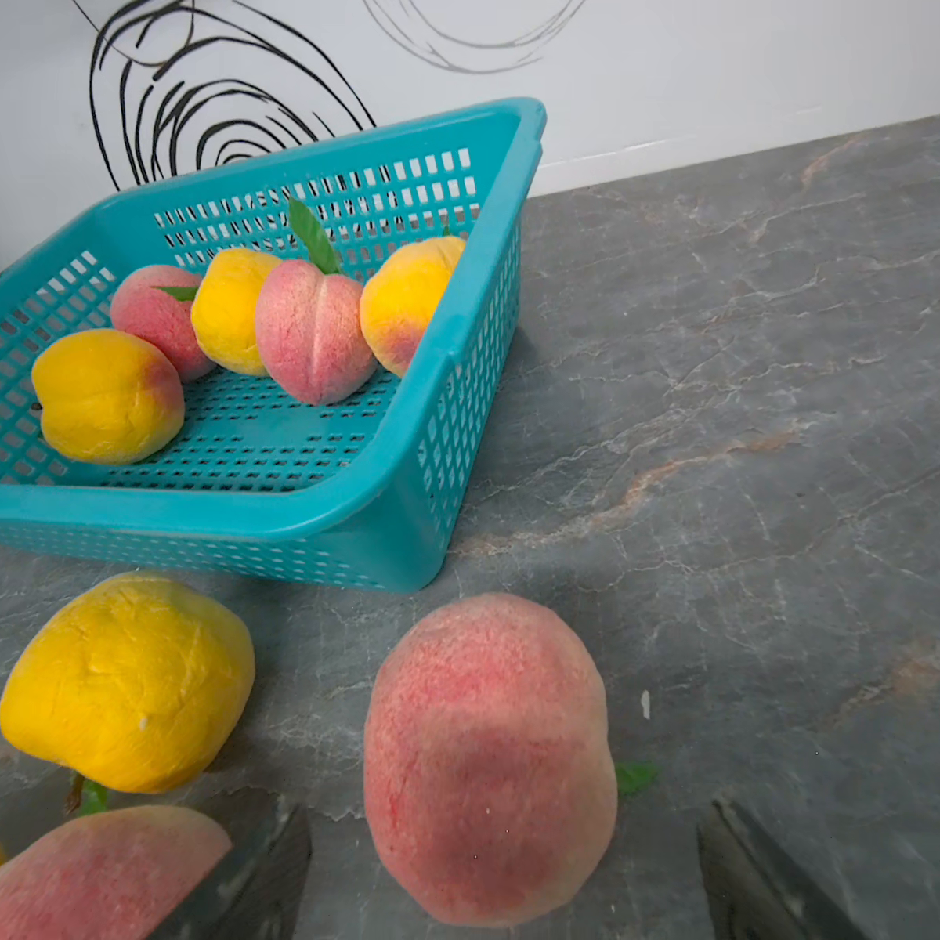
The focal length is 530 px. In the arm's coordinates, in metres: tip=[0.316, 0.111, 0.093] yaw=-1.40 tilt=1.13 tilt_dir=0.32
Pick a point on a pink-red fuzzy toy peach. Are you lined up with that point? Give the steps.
Pink-red fuzzy toy peach: at (486, 749)
Going straight down, the gripper lands at: (579, 804)
Offset right in the picture ≈ -0.019 m
Offset up in the picture ≈ 0.009 m
Picture right, in the arm's axes = (cos(yaw), sin(yaw)) = (cos(-1.40), sin(-1.40)) = (0.170, -0.985)
Picture up, in the arm's axes = (-sin(yaw), cos(yaw)) = (0.985, 0.170)
Move = offset right * picture right + offset up * picture up = -0.019 * (0.170, -0.985) + 0.009 * (0.985, 0.170) = (0.006, 0.020) m
Goal = tip + move = (0.316, 0.111) + (0.006, 0.020) = (0.322, 0.131) m
Distance to move = sqrt(0.006^2 + 0.020^2) = 0.021 m
Lined up (within 0.02 m)? 0.021 >= 0.02, so no
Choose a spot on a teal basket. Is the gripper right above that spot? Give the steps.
Teal basket: at (366, 475)
Going straight down, the gripper lands at: (579, 804)
Offset right in the picture ≈ -0.041 m
Offset up in the picture ≈ 0.064 m
Picture right, in the arm's axes = (cos(yaw), sin(yaw)) = (cos(-1.40), sin(-1.40)) = (0.170, -0.985)
Picture up, in the arm's axes = (-sin(yaw), cos(yaw)) = (0.985, 0.170)
Move = offset right * picture right + offset up * picture up = -0.041 * (0.170, -0.985) + 0.064 * (0.985, 0.170) = (0.056, 0.051) m
Goal = tip + move = (0.316, 0.111) + (0.056, 0.051) = (0.372, 0.162) m
Distance to move = sqrt(0.056^2 + 0.051^2) = 0.076 m
Lined up (within 0.02 m)? 0.076 >= 0.02, so no
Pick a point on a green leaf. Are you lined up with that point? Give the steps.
Green leaf: at (314, 252)
Going straight down, the gripper lands at: (579, 804)
Offset right in the picture ≈ -0.130 m
Offset up in the picture ≈ 0.254 m
Picture right, in the arm's axes = (cos(yaw), sin(yaw)) = (cos(-1.40), sin(-1.40)) = (0.170, -0.985)
Picture up, in the arm's axes = (-sin(yaw), cos(yaw)) = (0.985, 0.170)
Move = offset right * picture right + offset up * picture up = -0.130 * (0.170, -0.985) + 0.254 * (0.985, 0.170) = (0.228, 0.171) m
Goal = tip + move = (0.316, 0.111) + (0.228, 0.171) = (0.544, 0.282) m
Distance to move = sqrt(0.228^2 + 0.171^2) = 0.285 m
Lined up (within 0.02 m)? 0.285 >= 0.02, so no
